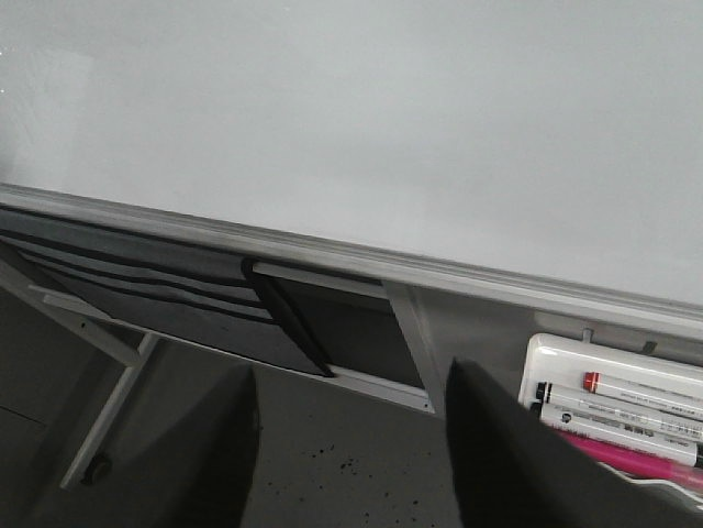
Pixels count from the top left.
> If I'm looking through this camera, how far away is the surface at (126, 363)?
1165mm or so.
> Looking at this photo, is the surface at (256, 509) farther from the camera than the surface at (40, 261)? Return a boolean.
True
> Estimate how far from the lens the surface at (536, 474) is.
It's about 72mm away.
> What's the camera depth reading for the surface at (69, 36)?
It's about 347mm away.
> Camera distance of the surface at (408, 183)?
Roughly 290mm from the viewpoint.
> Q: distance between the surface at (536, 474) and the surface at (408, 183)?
Close to 228mm.
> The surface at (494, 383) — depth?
Close to 101mm.
